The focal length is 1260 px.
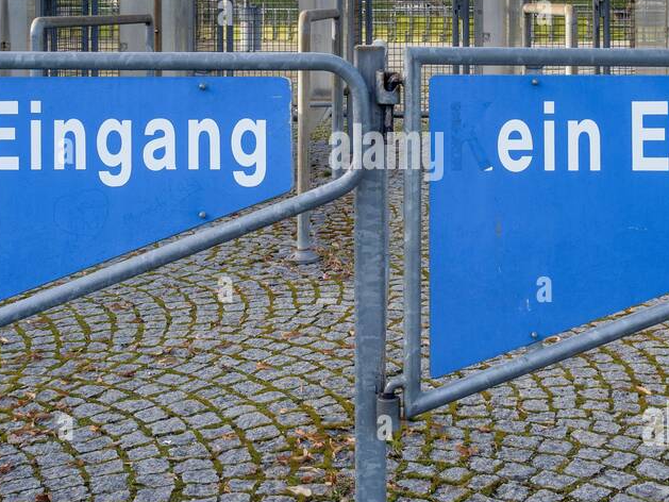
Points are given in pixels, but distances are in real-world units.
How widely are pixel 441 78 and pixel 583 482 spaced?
1.84 metres

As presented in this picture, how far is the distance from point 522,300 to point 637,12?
9.30m

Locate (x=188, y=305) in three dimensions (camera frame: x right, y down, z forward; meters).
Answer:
(-0.76, 0.28, 6.64)

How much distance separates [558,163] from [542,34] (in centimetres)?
1312

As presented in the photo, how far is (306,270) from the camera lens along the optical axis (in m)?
7.43

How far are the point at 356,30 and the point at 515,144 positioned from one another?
9.11m

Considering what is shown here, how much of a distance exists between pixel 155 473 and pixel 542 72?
2114mm

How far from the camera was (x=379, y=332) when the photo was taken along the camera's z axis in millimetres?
2706

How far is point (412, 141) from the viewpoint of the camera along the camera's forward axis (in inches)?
104

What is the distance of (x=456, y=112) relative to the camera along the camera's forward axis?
8.69 ft

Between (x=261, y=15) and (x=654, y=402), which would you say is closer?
(x=654, y=402)

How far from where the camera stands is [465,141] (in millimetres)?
2671

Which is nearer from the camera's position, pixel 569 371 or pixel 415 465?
pixel 415 465

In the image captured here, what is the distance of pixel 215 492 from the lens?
158 inches

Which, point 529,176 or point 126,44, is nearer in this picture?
point 529,176

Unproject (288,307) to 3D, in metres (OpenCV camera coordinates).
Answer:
(-0.23, 0.29, 6.51)

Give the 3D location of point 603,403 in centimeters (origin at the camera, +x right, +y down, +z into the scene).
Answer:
(103, 58, 480)

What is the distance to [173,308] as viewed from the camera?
659 centimetres

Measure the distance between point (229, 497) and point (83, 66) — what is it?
1717 mm

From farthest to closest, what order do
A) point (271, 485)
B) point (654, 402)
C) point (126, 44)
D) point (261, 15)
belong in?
1. point (261, 15)
2. point (126, 44)
3. point (654, 402)
4. point (271, 485)

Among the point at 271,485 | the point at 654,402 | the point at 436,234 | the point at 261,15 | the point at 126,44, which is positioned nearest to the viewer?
the point at 436,234

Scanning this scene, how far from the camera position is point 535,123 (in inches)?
105

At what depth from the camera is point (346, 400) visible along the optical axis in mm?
4943
